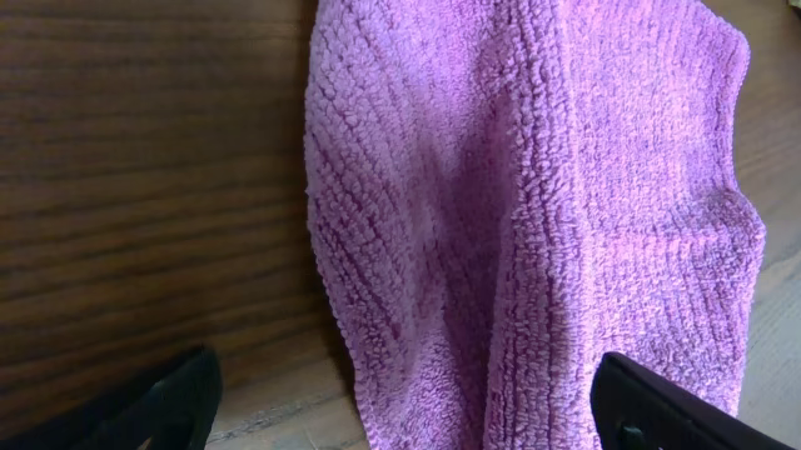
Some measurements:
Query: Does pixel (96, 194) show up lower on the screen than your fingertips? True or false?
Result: false
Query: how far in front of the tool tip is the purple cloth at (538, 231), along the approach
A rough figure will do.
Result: 4 centimeters
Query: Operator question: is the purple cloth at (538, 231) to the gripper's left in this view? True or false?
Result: false
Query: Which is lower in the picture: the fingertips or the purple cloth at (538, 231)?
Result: the fingertips
